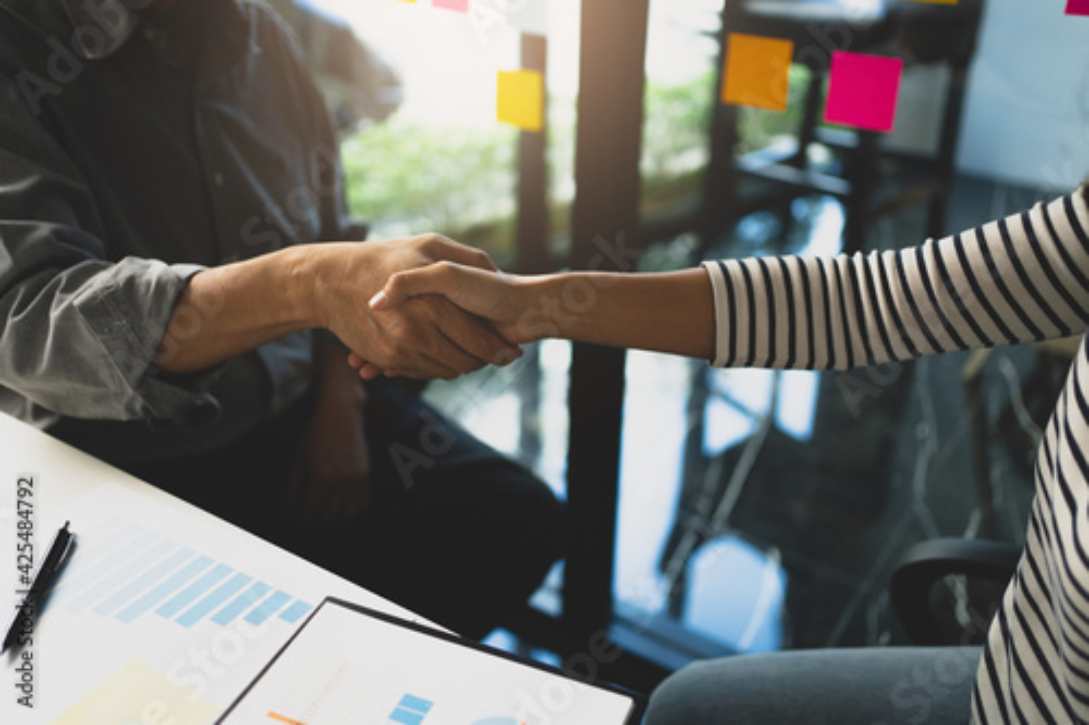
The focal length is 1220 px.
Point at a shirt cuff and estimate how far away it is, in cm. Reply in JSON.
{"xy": [140, 338], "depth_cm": 111.1}
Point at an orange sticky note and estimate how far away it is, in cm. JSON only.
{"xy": [759, 70], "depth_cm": 119.1}
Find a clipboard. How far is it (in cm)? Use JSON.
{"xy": [417, 680], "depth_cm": 88.2}
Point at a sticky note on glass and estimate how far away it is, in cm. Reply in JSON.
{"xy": [863, 90], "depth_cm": 116.5}
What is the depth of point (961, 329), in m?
1.068
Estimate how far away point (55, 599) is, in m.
0.943
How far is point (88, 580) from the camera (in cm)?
96.0
